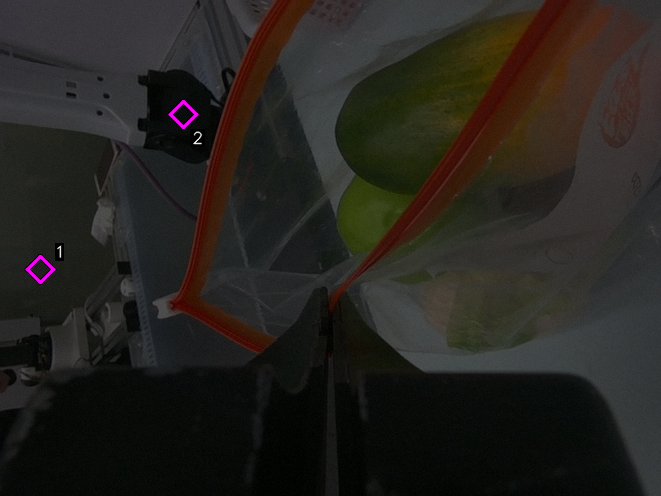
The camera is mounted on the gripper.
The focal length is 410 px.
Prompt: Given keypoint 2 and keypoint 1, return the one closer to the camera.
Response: Keypoint 2.

